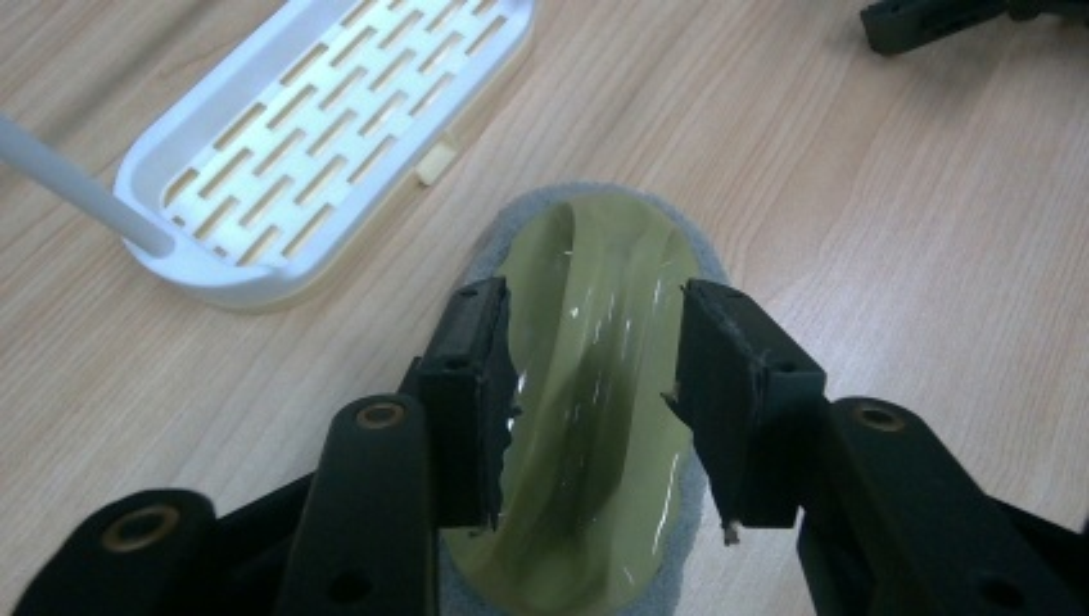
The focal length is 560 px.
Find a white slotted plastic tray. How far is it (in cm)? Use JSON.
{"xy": [265, 165], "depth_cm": 18.4}
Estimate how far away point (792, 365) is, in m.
0.08
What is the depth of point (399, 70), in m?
0.20
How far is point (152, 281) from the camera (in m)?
0.18
